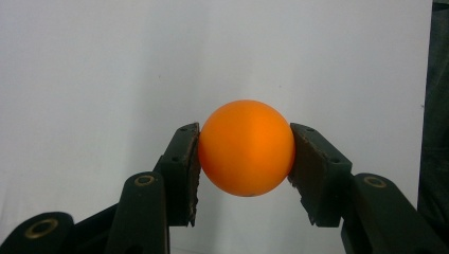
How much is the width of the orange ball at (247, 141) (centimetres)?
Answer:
I'd estimate 3.4 cm.
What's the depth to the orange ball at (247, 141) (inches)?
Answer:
It's roughly 2.9 in from the lens.
